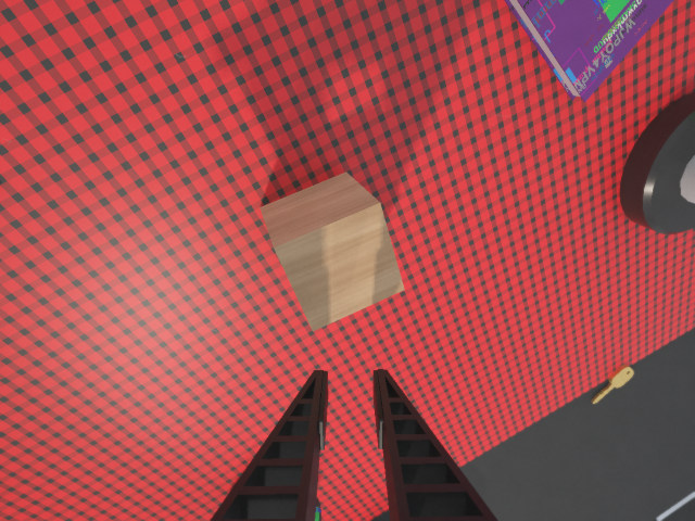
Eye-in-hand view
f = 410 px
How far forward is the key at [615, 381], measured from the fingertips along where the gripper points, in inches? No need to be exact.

About 7 inches.

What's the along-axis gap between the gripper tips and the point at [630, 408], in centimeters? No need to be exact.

About 20 centimeters.

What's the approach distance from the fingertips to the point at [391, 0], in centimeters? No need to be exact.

About 5 centimeters.

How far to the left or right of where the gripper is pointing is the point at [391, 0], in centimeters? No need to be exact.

2 centimeters right.

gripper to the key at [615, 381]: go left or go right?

Right.

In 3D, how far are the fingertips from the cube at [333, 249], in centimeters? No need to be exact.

About 6 centimeters.

